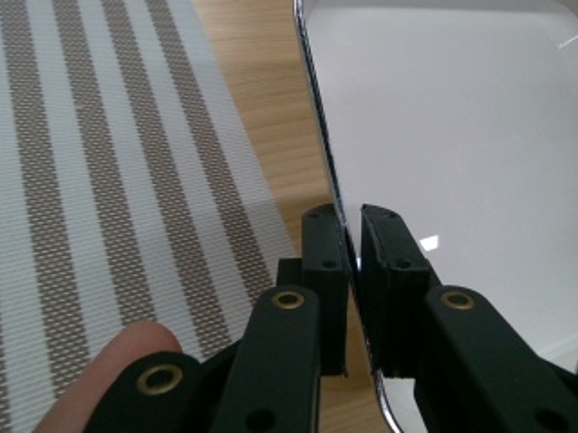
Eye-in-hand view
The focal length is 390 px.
[INFO] viewer distance to the surface at (441,51): 14.5 cm.
[INFO] viewer distance to the surface at (205,307): 15.0 cm.
[INFO] viewer distance to the surface at (524,154): 15.0 cm.
[INFO] viewer distance to the surface at (369,62): 13.3 cm.
[INFO] viewer distance to the surface at (353,26): 13.3 cm.
[INFO] viewer distance to the surface at (167,172): 17.4 cm.
[INFO] line length the surface at (353,26) to the surface at (167,172): 9.7 cm.
